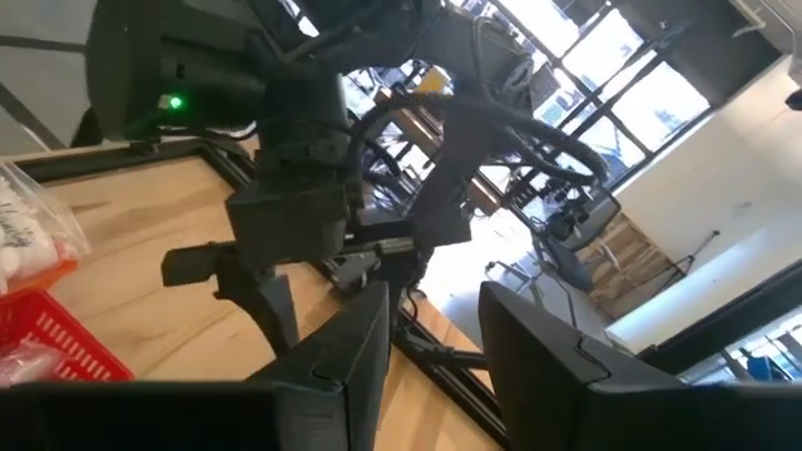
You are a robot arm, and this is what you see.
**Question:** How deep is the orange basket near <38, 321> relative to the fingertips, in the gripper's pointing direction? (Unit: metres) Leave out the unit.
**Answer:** 0.185

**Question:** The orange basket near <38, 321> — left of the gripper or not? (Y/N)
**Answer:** Y

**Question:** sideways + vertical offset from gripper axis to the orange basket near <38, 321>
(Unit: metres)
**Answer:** 0.310 to the left; 0.127 down

